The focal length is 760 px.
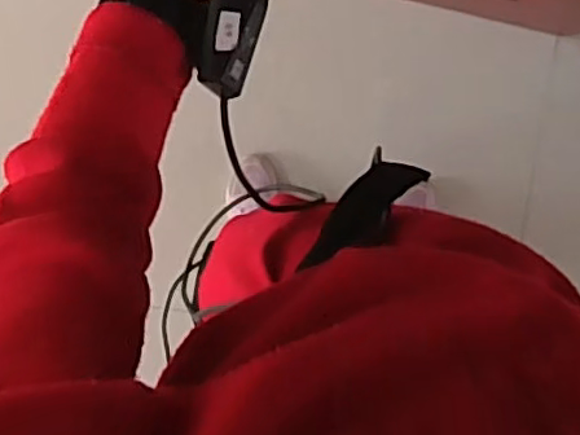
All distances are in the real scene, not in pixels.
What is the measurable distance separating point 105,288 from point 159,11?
8.18 inches

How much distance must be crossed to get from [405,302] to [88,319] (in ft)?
0.427

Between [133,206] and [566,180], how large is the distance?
1.209 m

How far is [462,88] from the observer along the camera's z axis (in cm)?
141.1

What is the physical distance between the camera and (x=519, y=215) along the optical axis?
1.414 m

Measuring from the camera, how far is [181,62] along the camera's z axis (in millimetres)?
459

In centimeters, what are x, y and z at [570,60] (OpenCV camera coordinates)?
(51.1, -28.7, 137.3)

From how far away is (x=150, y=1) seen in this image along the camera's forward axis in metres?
0.457

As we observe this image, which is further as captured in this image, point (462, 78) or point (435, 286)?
point (462, 78)

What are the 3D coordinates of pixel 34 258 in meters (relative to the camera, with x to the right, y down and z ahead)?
(-0.104, 0.016, 0.312)

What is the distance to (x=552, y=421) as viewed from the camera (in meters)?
0.295

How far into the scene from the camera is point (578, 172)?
1440 millimetres

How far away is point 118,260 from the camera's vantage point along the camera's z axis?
34.3 cm

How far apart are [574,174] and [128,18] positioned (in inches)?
46.74

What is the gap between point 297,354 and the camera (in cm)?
27.7

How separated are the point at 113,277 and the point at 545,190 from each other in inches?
49.03

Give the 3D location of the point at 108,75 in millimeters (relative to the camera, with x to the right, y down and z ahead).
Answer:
(-100, -78, 417)

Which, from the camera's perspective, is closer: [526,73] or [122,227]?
[122,227]

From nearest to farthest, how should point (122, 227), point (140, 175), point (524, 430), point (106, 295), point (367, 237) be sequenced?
point (524, 430) → point (106, 295) → point (122, 227) → point (140, 175) → point (367, 237)

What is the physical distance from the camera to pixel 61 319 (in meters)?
0.293

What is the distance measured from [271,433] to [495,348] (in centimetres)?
11.8

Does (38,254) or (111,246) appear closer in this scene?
(38,254)

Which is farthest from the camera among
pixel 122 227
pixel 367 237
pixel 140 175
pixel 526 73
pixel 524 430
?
pixel 526 73
